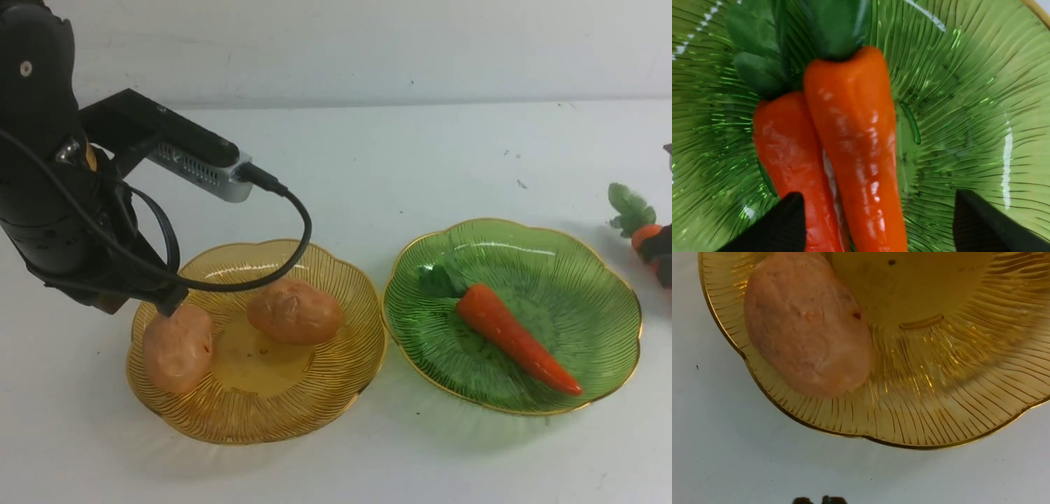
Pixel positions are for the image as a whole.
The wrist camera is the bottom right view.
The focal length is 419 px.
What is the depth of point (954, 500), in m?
0.295
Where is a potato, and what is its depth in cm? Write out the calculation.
Location: (807, 327)
Edge pixels: (763, 357), (851, 294)
Span in the image = √((851 - 763)² + (357 - 294)²) = 108 px
Physical span ≈ 6.0 cm
Depth = focal length · physical span / span in the image = 419 · 6.0 / 108 = 23.3 cm
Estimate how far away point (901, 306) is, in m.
0.274
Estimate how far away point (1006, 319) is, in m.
0.260
